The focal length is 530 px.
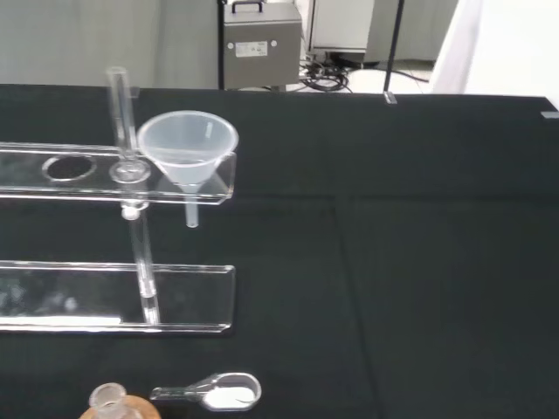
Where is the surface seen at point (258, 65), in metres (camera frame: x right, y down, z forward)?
(-0.102, -0.620, 2.273)

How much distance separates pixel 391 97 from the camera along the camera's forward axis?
105.9cm

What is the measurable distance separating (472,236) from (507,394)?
0.815ft

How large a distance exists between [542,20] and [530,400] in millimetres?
1050

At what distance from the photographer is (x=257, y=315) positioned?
2.023ft

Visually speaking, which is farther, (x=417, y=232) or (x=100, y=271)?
(x=417, y=232)

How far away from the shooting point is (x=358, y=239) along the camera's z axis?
28.68 inches

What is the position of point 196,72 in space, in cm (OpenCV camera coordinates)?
(-27.1, -44.0, 170.8)

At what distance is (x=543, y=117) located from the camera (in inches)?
40.64

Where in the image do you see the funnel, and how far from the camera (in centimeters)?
(186, 150), 51.8 centimeters

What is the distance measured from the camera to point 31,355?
55.9 cm

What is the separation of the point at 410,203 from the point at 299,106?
32.4 centimetres

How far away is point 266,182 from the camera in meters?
0.814

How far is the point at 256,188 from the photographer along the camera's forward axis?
2.629 ft

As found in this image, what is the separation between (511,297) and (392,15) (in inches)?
84.47

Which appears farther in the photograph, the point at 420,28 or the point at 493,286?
the point at 420,28

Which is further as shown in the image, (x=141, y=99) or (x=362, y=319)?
(x=141, y=99)

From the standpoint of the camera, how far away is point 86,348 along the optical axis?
0.568 m
